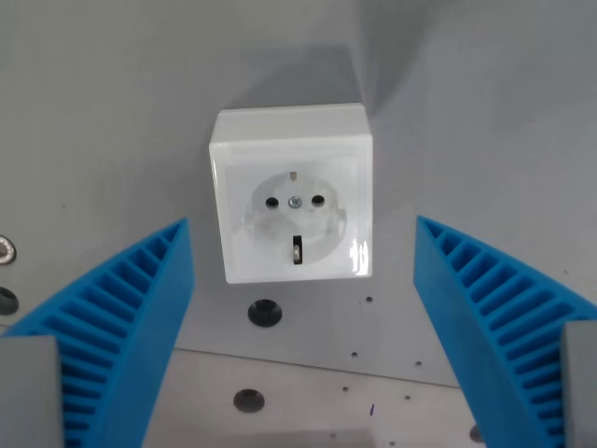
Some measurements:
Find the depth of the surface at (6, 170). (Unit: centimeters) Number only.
25.9
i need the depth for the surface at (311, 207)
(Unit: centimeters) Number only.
23.3
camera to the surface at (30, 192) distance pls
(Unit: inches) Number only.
10.4
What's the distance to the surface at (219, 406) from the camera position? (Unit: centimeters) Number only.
32.4
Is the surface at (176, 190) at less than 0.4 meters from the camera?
Yep.
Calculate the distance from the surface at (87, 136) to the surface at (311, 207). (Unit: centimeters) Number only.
10.6
